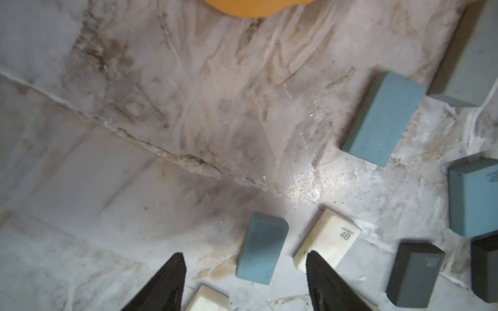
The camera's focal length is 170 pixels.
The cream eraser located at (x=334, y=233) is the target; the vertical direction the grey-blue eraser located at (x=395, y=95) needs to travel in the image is down.
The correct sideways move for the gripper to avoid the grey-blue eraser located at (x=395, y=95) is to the left.
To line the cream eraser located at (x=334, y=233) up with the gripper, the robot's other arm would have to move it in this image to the left.
